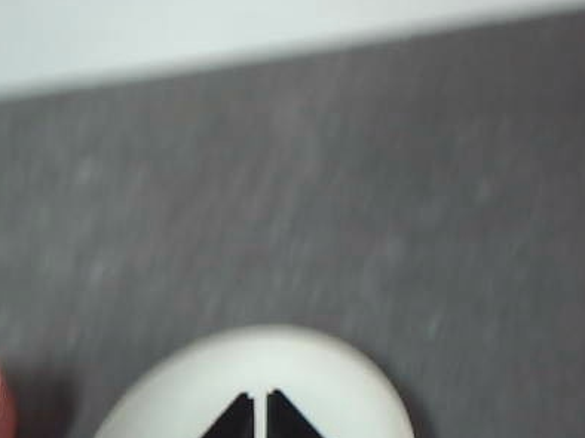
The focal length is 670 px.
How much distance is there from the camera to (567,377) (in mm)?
391

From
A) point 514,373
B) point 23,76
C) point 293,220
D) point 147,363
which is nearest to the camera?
point 514,373

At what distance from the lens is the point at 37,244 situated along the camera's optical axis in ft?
2.078

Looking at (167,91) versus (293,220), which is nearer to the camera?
(293,220)

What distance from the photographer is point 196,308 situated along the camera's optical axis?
0.512 meters

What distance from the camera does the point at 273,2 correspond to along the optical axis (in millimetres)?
753

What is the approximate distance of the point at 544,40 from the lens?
65.3 cm

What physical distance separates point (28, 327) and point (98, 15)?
0.427m

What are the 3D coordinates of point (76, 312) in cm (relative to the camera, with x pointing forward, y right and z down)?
(54.5, -18.0, 7.8)

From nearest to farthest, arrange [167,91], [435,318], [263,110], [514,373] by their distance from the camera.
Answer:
[514,373] < [435,318] < [263,110] < [167,91]

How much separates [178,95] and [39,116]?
197 millimetres

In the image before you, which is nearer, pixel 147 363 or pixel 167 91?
pixel 147 363

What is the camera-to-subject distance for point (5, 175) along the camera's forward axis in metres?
0.748

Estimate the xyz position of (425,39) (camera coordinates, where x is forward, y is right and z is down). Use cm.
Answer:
(71.6, 13.7, -18.6)

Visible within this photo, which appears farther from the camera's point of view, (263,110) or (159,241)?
(263,110)

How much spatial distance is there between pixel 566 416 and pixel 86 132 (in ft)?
1.951

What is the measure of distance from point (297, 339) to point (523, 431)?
143 mm

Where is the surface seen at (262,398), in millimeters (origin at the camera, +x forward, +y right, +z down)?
(428, -20, 117)

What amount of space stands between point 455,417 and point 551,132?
26.9 cm

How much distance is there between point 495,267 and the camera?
18.31 inches

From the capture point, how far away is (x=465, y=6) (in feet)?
2.339

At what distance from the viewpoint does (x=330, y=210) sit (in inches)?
21.87

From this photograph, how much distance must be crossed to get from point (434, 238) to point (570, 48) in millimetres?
257
